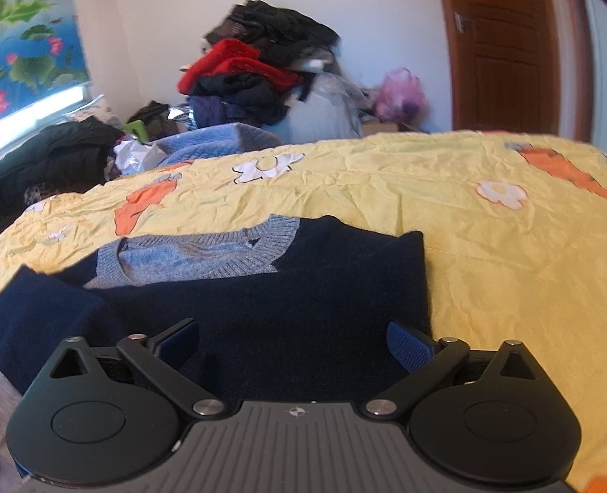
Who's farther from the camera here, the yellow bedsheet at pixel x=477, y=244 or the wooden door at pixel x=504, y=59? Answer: the wooden door
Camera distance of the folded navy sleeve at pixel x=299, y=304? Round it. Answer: approximately 0.16 m
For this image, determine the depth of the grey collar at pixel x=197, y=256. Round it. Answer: approximately 0.24 m
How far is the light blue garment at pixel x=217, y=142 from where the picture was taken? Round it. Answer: approximately 0.65 m
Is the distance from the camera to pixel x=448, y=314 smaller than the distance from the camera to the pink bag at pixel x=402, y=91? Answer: yes
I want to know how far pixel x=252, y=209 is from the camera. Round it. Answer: approximately 0.29 m
